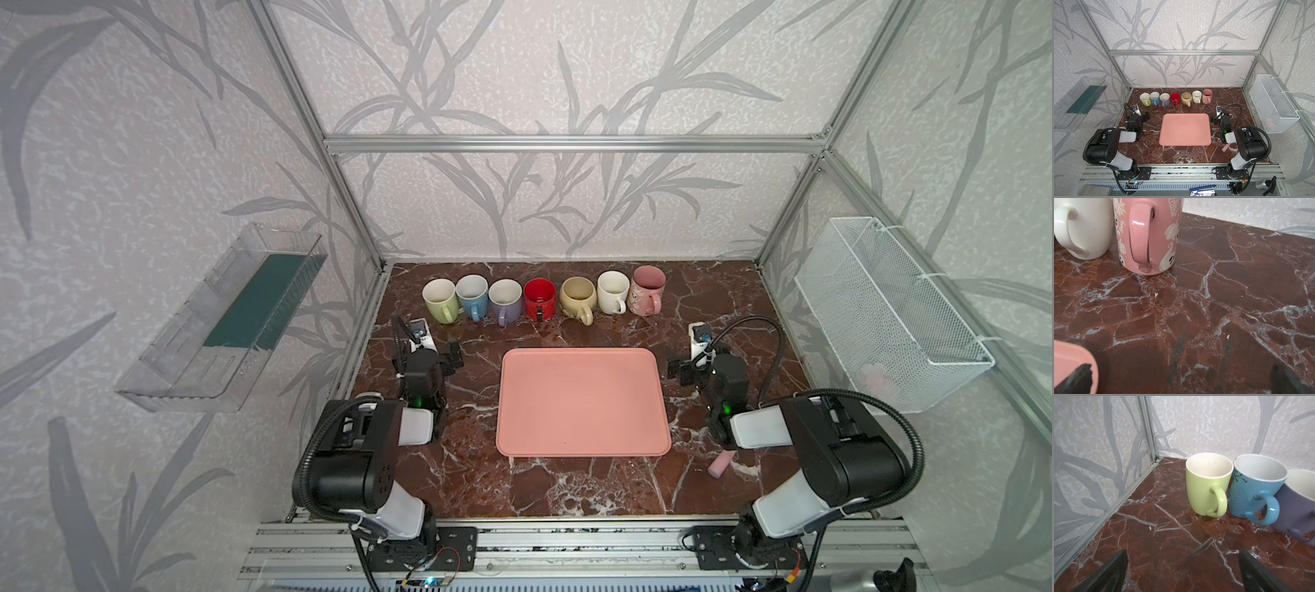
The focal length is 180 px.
### The pink mug at (1148, 219): left or right of the hand?
Easy: left.

### in gripper frame, up/down to the pink mug at (1148, 219)?
Estimate: 5.2 centimeters up.

### How far to go forward till I'm level with the pink mug at (1148, 219)?
Estimated 10.4 centimeters.

